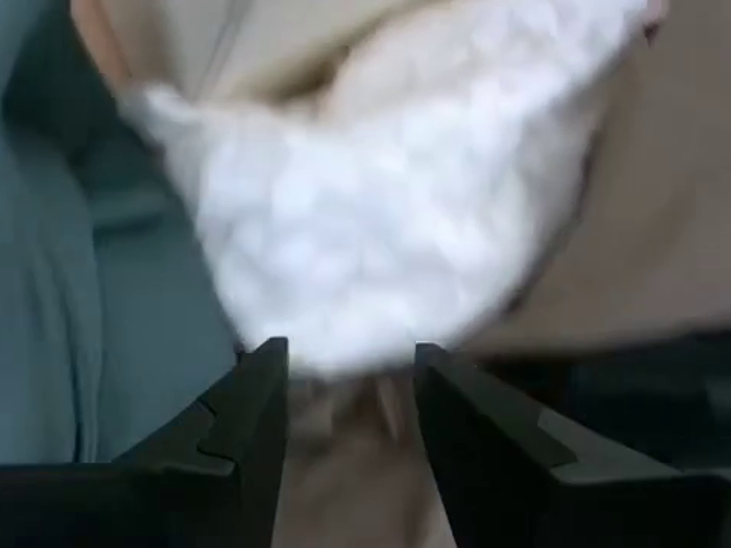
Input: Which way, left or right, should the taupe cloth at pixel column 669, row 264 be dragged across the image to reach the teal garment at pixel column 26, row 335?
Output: left
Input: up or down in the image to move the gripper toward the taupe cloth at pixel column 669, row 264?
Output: up
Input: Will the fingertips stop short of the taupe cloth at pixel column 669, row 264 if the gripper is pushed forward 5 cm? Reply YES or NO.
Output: NO
